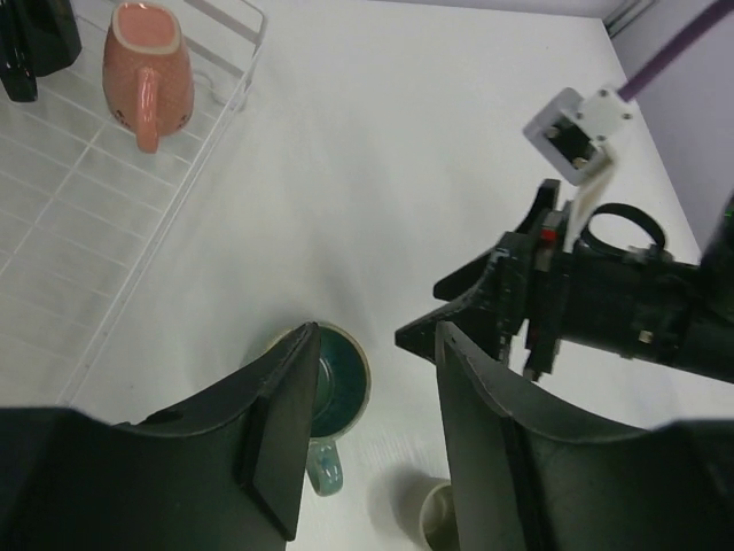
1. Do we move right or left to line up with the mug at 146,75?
left
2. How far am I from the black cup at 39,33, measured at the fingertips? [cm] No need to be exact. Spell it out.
thirty-six centimetres
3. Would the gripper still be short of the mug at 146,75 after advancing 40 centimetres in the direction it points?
no
